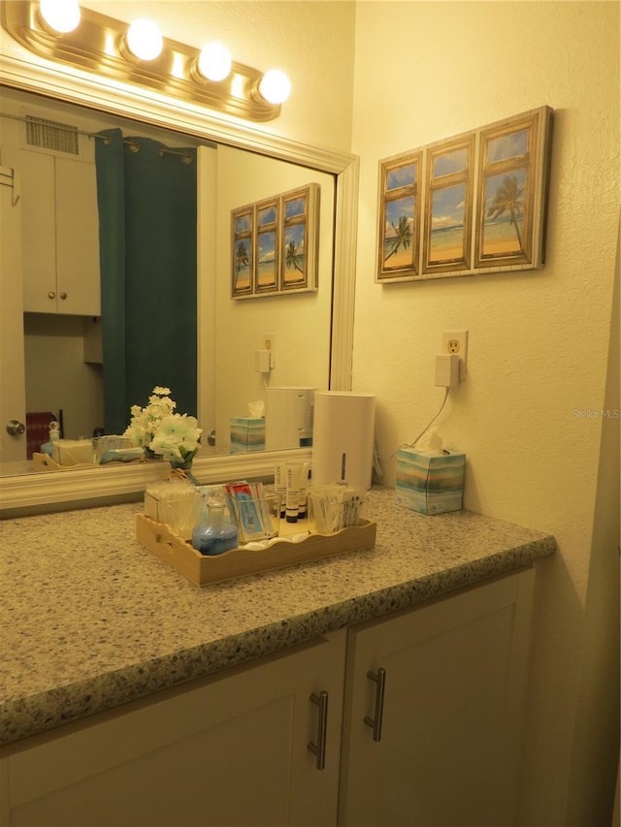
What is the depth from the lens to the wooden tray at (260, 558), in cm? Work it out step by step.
Opposite edges: (137, 539), (375, 544)
Actual size parallel to the image plane ≈ 38.4 cm
Size in pixels = √((375 - 137)² + (544 - 539)²) = 238 px
Focal length ≈ 560 px
Distance = focal length × actual size / size in pixels = 560 × 38.4 / 238 = 90.4 cm
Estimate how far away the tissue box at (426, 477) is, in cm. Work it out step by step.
Opposite edges: (395, 481), (465, 481)
Actual size parallel to the image plane ≈ 15.1 cm
Size in pixels = 465 - 395 = 70 px
Distance = focal length × actual size / size in pixels = 560 × 15.1 / 70 = 120.8 cm
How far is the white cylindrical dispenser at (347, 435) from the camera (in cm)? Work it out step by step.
Opposite edges: (346, 391), (341, 484)
Actual size parallel to the image plane ≈ 22.0 cm
Size in pixels = √((346 - 341)² + (484 - 391)²) = 93 px
Distance = focal length × actual size / size in pixels = 560 × 22.0 / 93 = 132.5 cm
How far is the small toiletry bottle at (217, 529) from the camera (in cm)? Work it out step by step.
Opposite edges: (214, 495), (214, 555)
Actual size parallel to the image plane ≈ 9.3 cm
Size in pixels = 555 - 495 = 60 px
Distance = focal length × actual size / size in pixels = 560 × 9.3 / 60 = 86.8 cm
